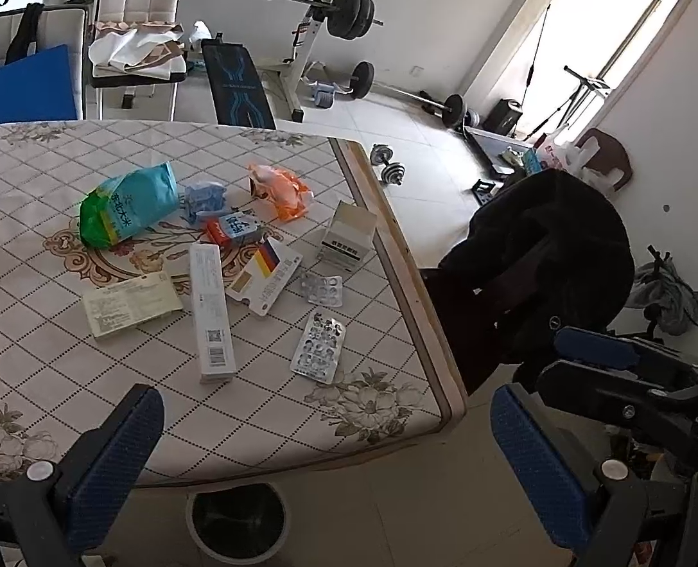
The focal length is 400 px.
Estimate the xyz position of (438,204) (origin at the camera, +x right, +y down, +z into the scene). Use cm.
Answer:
(51.6, -45.0, 222.0)

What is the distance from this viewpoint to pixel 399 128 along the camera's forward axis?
8.437 ft

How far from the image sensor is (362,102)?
259.6cm

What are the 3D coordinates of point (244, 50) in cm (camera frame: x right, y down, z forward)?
(-60.1, -137.1, 199.2)

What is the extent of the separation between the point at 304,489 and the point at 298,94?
7.280 ft

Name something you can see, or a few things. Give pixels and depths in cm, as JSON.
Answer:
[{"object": "coat", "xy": [549, 253], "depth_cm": 107.4}, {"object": "round bin", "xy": [237, 523], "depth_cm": 94.0}, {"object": "table", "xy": [3, 362], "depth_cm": 37.9}, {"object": "small white box", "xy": [350, 237], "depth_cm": 67.3}, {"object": "long white box", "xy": [212, 311], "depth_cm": 53.3}, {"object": "orange wrapper", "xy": [279, 185], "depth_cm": 69.1}]

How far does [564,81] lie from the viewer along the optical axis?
9.862 feet

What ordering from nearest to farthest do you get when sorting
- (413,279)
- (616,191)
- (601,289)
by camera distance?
1. (413,279)
2. (601,289)
3. (616,191)

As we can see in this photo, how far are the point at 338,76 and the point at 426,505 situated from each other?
8.703ft

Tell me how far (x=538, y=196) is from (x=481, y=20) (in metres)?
2.231

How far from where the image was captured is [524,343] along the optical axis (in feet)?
3.877

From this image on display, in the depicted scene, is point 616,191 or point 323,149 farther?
point 616,191

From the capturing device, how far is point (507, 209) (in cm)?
115.8

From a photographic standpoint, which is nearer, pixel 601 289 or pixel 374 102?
pixel 601 289

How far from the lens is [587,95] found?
292.1 centimetres

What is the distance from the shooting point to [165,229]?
0.606 metres

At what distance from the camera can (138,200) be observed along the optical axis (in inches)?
22.05

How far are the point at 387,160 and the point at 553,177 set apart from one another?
4.030 ft
